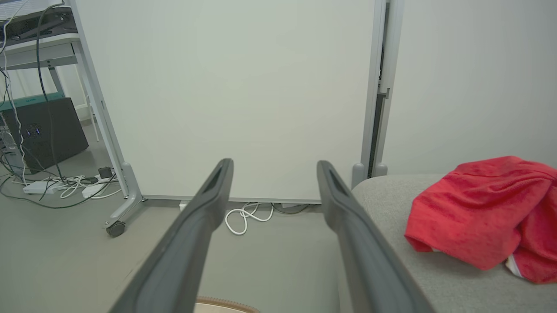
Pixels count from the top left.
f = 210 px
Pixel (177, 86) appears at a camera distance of 75 cm.
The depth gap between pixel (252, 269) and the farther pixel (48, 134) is 86 cm.
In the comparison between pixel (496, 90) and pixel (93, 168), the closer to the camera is pixel (496, 90).
